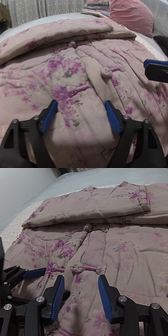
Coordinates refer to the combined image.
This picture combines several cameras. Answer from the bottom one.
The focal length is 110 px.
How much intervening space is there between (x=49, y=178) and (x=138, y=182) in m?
1.91

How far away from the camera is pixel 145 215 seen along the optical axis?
175 mm

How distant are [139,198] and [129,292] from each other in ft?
0.58

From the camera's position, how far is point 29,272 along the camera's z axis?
7.50 inches

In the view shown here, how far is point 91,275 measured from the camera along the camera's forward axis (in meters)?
0.16

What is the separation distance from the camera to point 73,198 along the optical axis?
31.1cm

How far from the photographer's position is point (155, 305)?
2.67 inches

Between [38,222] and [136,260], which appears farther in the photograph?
[38,222]

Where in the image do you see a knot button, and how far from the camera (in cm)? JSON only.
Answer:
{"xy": [77, 266], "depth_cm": 17.5}

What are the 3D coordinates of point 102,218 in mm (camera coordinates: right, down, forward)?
(40, -69, 223)

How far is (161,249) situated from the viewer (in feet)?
0.45

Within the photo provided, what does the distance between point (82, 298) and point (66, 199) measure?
306mm

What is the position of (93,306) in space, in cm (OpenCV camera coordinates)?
(1.2, 6.9, 13.0)

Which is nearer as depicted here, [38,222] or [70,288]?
[70,288]

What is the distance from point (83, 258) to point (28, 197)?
5.675 ft

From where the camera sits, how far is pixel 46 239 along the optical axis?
0.26 meters

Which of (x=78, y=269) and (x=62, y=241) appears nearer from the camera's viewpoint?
(x=78, y=269)

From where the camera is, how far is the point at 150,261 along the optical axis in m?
0.13
